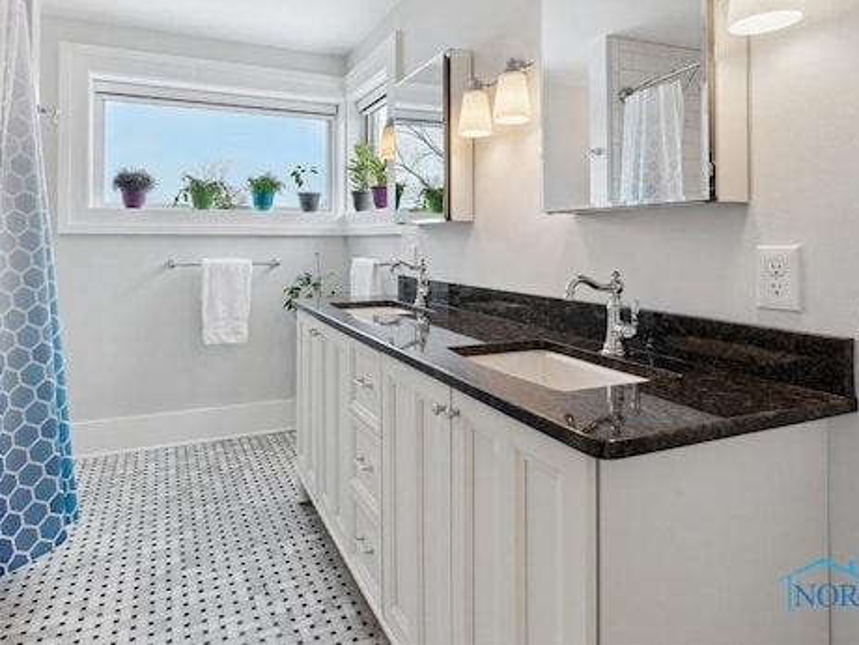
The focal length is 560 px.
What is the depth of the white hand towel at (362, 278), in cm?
283.2
